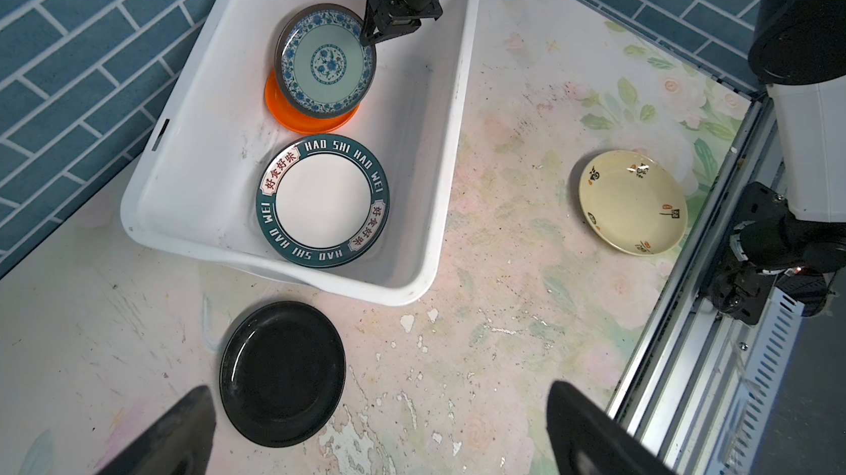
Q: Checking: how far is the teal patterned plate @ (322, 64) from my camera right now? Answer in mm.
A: ~487 millimeters
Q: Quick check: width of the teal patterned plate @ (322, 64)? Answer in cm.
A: ~13.8 centimeters
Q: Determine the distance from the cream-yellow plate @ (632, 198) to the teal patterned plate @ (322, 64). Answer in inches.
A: ~19.3 inches
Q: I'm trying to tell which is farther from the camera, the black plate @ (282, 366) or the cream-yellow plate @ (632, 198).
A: the cream-yellow plate
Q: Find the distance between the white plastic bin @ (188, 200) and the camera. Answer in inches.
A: ~15.6 inches
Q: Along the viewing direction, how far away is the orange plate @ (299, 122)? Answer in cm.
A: ~50.3 centimeters
